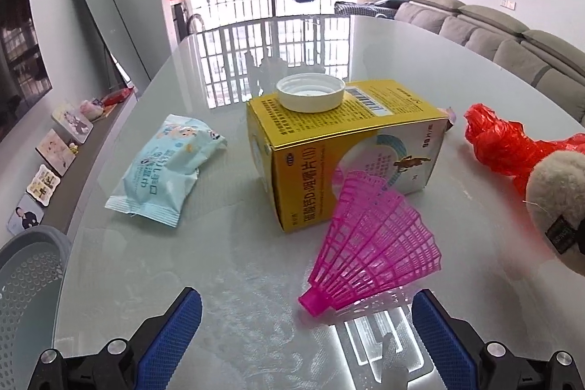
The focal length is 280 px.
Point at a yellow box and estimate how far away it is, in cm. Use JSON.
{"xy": [329, 139], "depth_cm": 13.6}
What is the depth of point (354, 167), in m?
0.15
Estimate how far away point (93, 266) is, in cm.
16.0
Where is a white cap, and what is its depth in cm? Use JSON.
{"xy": [311, 93], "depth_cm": 15.0}
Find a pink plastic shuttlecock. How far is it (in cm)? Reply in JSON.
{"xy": [374, 242], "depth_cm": 12.6}
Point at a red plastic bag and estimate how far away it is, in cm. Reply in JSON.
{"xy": [513, 147], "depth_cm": 18.0}
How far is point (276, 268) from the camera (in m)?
0.16
